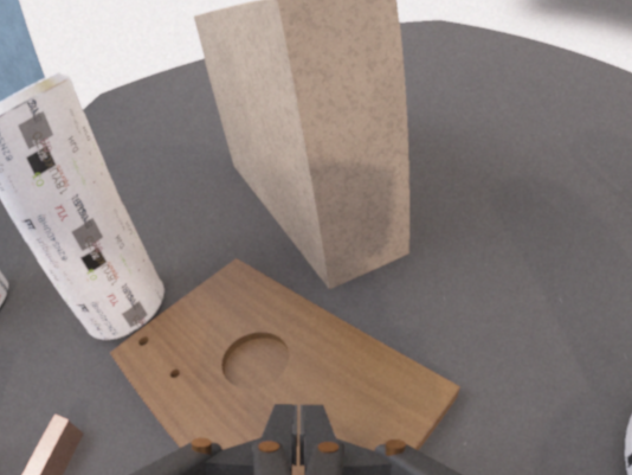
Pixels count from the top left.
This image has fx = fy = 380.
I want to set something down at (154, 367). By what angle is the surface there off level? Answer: About 0 deg.
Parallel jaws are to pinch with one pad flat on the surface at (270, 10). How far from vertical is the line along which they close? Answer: About 90 deg.
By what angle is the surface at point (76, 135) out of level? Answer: About 90 deg.
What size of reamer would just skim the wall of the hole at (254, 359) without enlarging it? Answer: About 30 mm.
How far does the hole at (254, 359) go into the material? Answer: About 4 mm.
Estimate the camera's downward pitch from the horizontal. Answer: About 36 deg.
